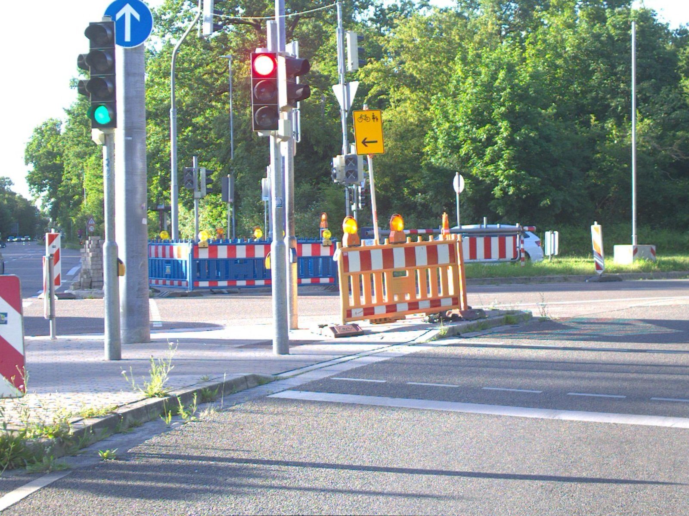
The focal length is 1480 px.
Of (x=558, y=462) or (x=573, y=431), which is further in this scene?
(x=573, y=431)

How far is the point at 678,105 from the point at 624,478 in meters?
65.9

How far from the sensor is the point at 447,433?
10.3 m

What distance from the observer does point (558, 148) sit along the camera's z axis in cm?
6229

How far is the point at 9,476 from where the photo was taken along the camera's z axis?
8.50m

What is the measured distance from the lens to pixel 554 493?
8.23 metres

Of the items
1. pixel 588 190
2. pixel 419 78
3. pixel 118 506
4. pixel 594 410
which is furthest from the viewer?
pixel 419 78

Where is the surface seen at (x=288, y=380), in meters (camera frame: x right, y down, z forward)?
(-0.50, 1.08, 13.07)

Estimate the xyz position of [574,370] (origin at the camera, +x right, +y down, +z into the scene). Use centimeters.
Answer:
(228, 111, 1469)

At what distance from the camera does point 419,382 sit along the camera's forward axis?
13.3 metres

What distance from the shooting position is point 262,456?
9205mm

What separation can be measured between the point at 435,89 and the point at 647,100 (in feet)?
35.6

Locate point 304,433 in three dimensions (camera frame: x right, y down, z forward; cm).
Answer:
(-28, 120, 1012)

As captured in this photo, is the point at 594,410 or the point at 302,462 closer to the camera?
the point at 302,462

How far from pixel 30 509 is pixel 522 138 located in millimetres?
54888

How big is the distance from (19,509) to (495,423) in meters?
4.33

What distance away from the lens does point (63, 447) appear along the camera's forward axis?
8722 mm

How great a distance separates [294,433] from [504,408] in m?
2.32

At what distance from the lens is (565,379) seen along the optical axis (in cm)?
1389

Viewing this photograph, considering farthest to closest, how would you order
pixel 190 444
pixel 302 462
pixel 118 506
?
pixel 190 444 → pixel 302 462 → pixel 118 506

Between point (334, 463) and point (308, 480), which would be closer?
point (308, 480)

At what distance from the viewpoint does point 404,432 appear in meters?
10.3

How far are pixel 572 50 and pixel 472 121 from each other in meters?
12.1
